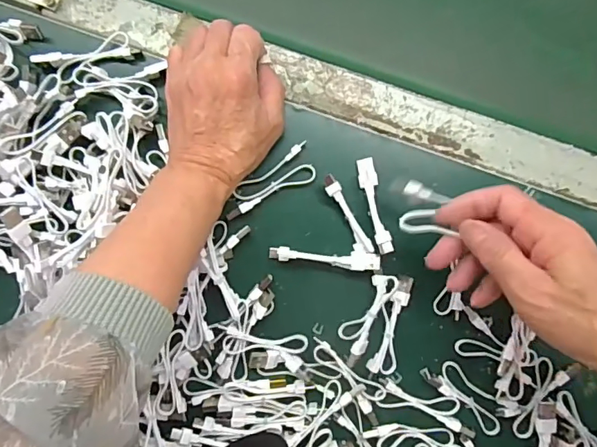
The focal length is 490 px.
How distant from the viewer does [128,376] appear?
228 millimetres

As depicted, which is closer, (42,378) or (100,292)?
(42,378)

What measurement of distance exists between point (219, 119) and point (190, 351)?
0.556 feet

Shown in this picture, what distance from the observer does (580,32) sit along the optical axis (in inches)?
16.53

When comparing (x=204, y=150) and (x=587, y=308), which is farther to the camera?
(x=204, y=150)

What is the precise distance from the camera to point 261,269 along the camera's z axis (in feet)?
1.260

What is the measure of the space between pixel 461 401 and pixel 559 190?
18.4 cm

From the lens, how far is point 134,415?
0.761ft

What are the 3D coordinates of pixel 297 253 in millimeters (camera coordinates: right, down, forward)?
(-1, 23, 378)

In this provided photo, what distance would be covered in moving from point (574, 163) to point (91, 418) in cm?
38.5

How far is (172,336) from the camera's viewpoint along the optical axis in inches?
14.16

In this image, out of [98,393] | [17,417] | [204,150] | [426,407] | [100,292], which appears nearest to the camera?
[17,417]

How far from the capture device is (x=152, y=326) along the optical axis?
0.254m

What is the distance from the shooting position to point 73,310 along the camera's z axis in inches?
9.37

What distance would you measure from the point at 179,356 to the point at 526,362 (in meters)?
0.261

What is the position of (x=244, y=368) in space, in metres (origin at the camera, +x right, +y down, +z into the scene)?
(-0.042, 0.112, 0.379)

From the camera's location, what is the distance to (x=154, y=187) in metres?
0.327

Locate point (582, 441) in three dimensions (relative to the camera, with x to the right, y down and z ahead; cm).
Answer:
(21.7, 16.6, 37.5)

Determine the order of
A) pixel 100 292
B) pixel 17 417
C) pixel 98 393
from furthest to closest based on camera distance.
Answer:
pixel 100 292 > pixel 98 393 > pixel 17 417

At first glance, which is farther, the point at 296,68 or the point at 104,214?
the point at 296,68

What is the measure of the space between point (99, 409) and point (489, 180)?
319 mm

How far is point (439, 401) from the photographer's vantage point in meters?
0.378

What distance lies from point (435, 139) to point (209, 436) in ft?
0.952
